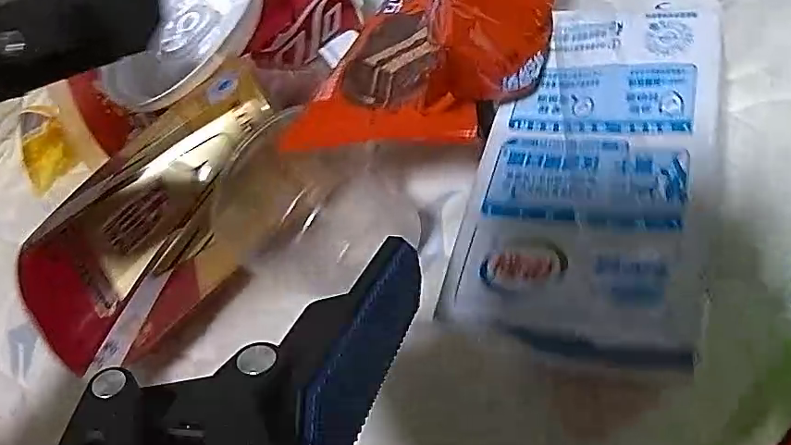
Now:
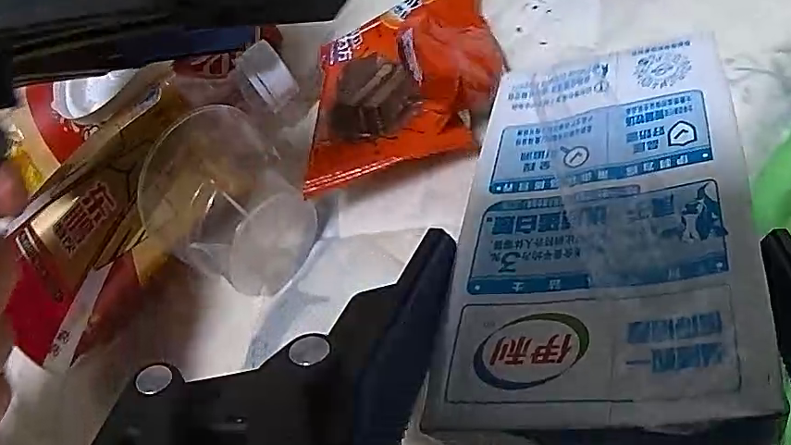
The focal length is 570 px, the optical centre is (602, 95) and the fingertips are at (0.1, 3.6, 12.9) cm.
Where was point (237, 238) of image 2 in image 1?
[300, 243]
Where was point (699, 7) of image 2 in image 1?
out of view
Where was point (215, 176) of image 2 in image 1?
[298, 177]
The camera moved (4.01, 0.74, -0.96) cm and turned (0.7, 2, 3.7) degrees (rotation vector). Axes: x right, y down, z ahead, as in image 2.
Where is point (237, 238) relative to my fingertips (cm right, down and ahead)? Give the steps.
In image 1: (300, 243)
Lens distortion: too large to triangulate
Depth by eye ≈ 16.4 cm
Right of the camera ≈ -12.7 cm
Down from the camera ≈ 5.0 cm
From the fingertips = (right, down, depth) - fingertips = (-12.7, 5.0, 16.4) - (0.1, 3.6, 12.9) = (-12.8, 1.4, 3.5) cm
Would closing now pinch that exact spot? no
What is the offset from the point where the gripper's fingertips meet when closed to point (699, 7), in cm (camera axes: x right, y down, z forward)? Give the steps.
In image 1: out of view, so can't triangulate
Depth by eye ≈ 22.1 cm
Right of the camera = (x - centre x) · depth / focal length = (699 - 602) · 22.1 / 570 = 3.8 cm
Down from the camera = (y - centre y) · depth / focal length = (7 - 95) · 22.1 / 570 = -3.4 cm
From the fingertips = (right, down, depth) - fingertips = (3.8, -3.4, 22.1) - (0.1, 3.6, 12.9) = (3.7, -7.0, 9.2) cm
Would closing now pinch that exact spot? no
